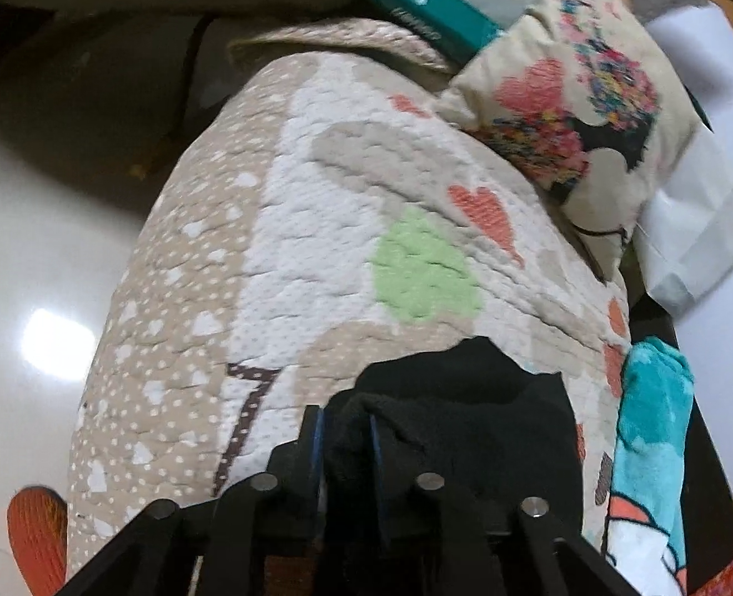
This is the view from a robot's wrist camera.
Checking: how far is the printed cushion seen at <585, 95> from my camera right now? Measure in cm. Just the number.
27.0
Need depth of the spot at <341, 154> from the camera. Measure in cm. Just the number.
21.4
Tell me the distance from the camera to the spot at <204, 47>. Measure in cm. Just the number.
35.2
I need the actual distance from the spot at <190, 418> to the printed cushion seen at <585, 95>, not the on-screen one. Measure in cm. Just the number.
44.7
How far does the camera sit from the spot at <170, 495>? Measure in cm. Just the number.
11.0
